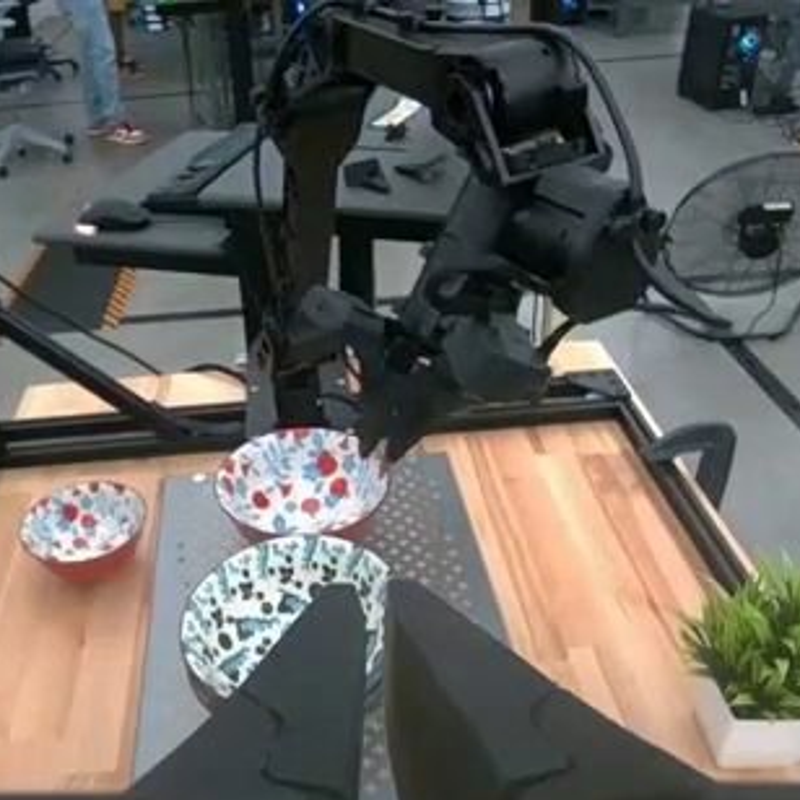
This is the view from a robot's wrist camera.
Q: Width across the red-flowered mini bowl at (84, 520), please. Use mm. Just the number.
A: 114
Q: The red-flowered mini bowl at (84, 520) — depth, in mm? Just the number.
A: 844
